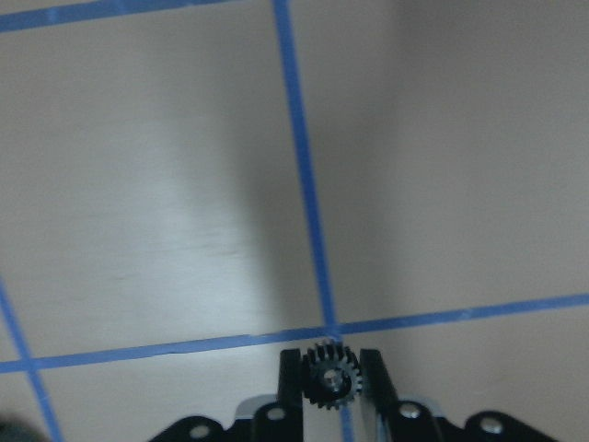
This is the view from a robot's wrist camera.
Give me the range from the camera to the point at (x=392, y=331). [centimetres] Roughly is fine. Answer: Maybe 33 centimetres.
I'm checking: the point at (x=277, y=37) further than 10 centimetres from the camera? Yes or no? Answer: yes
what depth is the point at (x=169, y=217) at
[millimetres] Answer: About 301 millimetres.
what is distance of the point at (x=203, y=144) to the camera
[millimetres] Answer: Looks like 288 millimetres.
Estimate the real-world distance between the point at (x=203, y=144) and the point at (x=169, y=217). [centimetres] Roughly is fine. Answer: About 6 centimetres.
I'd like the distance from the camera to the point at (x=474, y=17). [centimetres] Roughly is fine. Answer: 27 centimetres.
